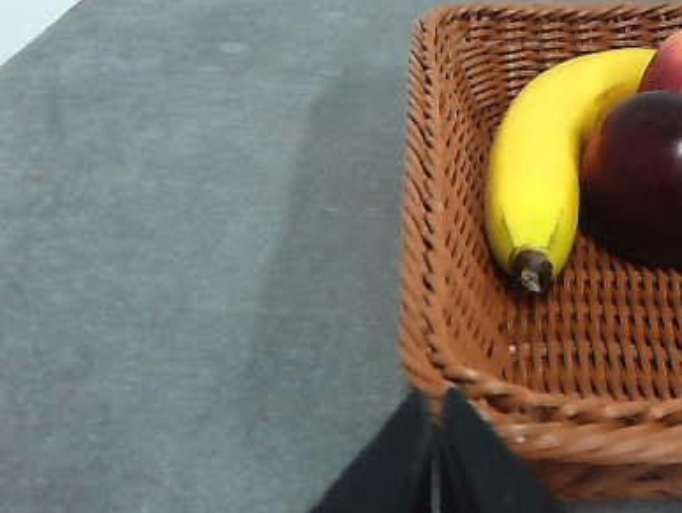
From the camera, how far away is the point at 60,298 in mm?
332

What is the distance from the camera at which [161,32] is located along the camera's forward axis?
1.849ft

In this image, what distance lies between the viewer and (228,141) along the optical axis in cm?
43.1

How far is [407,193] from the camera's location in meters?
0.267

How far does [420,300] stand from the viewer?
218mm

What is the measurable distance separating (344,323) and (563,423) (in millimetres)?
133

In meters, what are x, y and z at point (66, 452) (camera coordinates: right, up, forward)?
(-0.086, -0.061, 0.269)

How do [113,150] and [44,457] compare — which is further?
[113,150]

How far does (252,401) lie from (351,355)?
0.039 metres

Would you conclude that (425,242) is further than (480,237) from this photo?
No

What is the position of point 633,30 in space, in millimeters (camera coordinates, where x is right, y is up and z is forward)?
(153, 119, 402)

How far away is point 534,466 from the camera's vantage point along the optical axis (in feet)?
0.682

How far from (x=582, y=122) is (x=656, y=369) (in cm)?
11.7

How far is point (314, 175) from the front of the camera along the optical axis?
40.0 cm

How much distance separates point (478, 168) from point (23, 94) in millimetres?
285

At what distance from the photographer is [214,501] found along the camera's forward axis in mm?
249

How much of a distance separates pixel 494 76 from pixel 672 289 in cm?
16.8

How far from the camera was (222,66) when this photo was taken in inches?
20.23

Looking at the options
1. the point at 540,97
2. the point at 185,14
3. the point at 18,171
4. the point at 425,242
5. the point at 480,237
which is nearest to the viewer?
the point at 425,242

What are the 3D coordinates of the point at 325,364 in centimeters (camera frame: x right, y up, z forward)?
(-0.5, -3.9, 29.2)

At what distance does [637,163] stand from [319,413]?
146 mm

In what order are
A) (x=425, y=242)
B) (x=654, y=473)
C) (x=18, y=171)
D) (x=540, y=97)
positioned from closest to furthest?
1. (x=654, y=473)
2. (x=425, y=242)
3. (x=540, y=97)
4. (x=18, y=171)

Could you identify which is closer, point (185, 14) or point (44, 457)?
point (44, 457)
